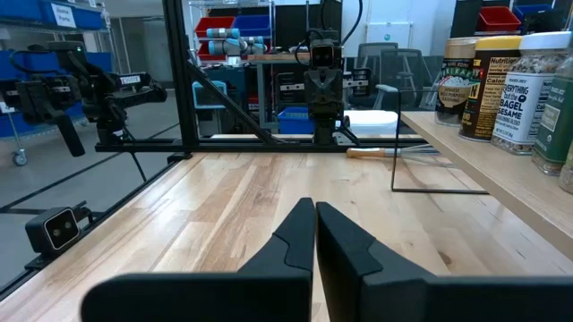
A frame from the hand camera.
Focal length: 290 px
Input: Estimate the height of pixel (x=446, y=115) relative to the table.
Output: It's 16 cm up.
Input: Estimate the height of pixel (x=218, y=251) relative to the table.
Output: Its height is 0 cm.
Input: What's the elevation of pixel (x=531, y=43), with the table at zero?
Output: Its height is 25 cm.
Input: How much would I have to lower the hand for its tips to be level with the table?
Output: The tips are 19 cm up.
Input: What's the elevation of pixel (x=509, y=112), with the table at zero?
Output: It's 19 cm up.
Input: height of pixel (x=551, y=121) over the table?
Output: Its height is 19 cm.
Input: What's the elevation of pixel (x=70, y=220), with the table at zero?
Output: It's 4 cm up.
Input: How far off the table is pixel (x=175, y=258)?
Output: Its height is 0 cm.
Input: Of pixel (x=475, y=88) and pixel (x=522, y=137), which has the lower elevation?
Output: It's pixel (x=522, y=137).
